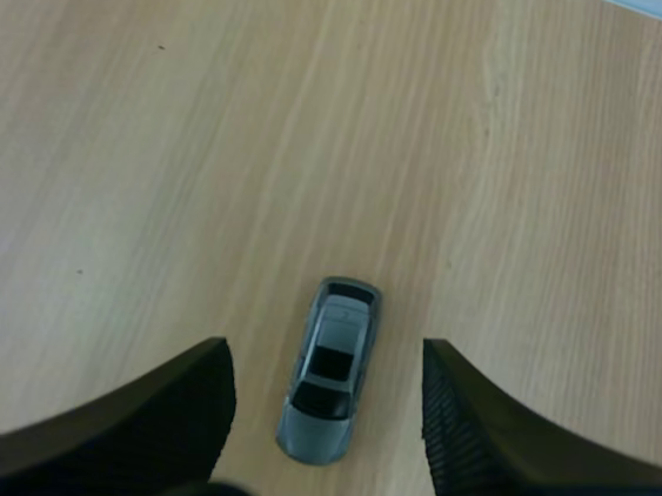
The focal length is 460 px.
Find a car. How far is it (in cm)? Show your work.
Location: (314, 430)
Edges: (306, 462), (354, 280)
Span in the image = √((354 - 306)² + (462 - 280)²) = 188 px
Actual span ≈ 6.7 cm
Distance = focal length × actual span / span in the image = 460 × 6.7 / 188 = 16.4 cm
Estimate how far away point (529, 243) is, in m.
0.20
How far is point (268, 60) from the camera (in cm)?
20.2
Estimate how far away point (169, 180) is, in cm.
18.5
